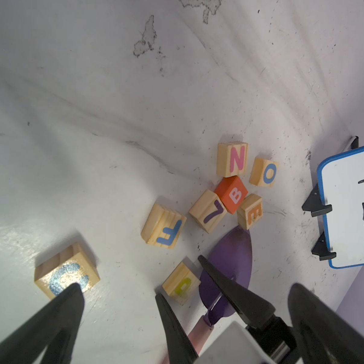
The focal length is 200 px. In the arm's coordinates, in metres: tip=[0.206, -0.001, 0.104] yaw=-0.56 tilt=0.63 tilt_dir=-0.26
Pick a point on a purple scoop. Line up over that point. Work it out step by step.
Purple scoop: pixel (229, 262)
Spot straight below the gripper: (125, 217)
Error right in the image ≈ 0.109 m
Error up in the image ≈ -0.077 m
Image right, in the arm's axes = (cos(yaw), sin(yaw)) = (cos(-0.56), sin(-0.56)) = (0.847, -0.531)
Image up, in the arm's axes = (-sin(yaw), cos(yaw)) = (0.531, 0.847)
Move = error right · image right + error up · image up = 0.109 · (0.847, -0.531) + (-0.077) · (0.531, 0.847) = (0.051, -0.123) m
New position = tip + move = (0.206, -0.001) + (0.051, -0.123) = (0.257, -0.124) m
Distance to move = √(0.051² + (-0.123)²) = 0.133 m
Already lined up (within 0.02 m)? 0.133 ≥ 0.02, so no
